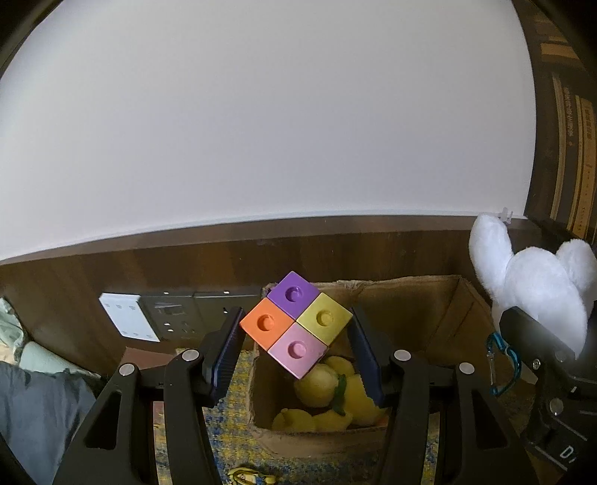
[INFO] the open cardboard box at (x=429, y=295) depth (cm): 23.4
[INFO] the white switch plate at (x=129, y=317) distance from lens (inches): 10.5
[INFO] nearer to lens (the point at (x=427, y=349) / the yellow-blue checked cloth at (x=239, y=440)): yellow-blue checked cloth at (x=239, y=440)
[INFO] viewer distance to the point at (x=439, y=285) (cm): 22.8
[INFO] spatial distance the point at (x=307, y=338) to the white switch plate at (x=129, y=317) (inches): 12.1
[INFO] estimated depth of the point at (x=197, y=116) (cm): 19.4
